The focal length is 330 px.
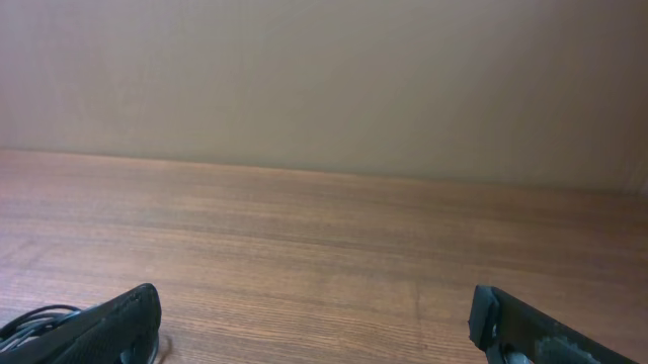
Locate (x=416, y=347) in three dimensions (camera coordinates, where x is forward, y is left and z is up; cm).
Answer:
(29.4, -8.6, -15.0)

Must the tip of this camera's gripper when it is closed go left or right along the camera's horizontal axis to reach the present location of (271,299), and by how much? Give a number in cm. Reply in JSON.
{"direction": "left", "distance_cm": 5.1}

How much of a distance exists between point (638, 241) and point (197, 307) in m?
0.58

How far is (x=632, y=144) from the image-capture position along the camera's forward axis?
1.862 feet

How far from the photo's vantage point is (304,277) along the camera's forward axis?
371 millimetres

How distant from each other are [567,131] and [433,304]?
447 mm

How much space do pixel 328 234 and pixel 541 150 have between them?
433 millimetres

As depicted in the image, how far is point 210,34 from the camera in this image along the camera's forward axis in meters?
0.56

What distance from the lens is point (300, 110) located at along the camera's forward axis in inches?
23.88

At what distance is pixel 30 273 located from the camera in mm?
362

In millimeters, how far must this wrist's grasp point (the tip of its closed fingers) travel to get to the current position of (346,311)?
254

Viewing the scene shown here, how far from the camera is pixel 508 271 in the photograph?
1.282ft

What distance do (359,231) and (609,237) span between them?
35.6 cm

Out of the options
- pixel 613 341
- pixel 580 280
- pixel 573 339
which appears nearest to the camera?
pixel 573 339

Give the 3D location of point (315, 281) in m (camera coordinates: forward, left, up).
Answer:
(0.366, 0.006, -0.112)

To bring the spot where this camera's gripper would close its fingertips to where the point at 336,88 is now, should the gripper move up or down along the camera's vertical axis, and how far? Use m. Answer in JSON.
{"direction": "up", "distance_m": 0.199}

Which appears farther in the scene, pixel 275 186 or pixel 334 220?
pixel 275 186

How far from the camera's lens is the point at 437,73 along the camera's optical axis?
0.55 meters

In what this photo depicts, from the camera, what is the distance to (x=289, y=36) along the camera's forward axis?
55.2cm

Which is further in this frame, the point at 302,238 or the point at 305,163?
the point at 305,163

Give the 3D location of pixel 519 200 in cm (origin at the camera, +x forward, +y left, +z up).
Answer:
(55.8, -34.1, -3.4)

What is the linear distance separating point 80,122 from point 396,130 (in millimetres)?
632

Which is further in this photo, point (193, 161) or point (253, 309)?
point (193, 161)

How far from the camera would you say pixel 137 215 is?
18.78 inches

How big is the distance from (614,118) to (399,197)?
391 mm

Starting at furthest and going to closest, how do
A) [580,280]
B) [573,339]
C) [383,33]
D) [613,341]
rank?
1. [383,33]
2. [580,280]
3. [613,341]
4. [573,339]

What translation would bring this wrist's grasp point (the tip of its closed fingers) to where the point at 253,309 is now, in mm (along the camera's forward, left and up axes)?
(232, 67, -94)
